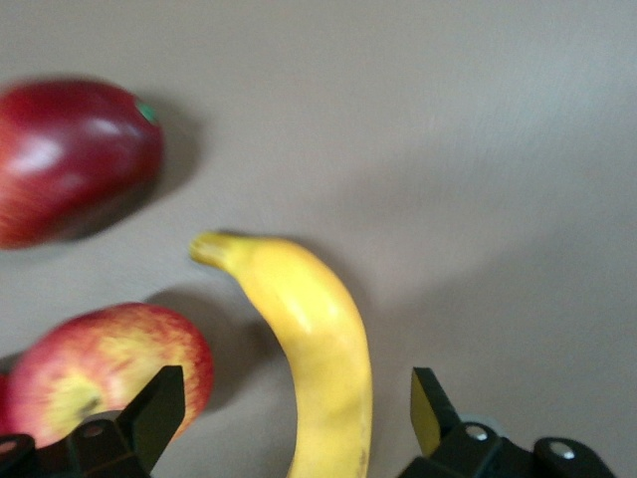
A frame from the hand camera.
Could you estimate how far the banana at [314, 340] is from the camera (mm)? 166 millimetres
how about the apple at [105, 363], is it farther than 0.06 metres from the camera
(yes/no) Yes
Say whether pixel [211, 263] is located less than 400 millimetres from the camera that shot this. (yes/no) Yes
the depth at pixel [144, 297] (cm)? 20.9 centimetres
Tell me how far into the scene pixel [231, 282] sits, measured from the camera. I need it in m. 0.205 metres
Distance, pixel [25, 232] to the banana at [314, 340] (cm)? 13.8 centimetres
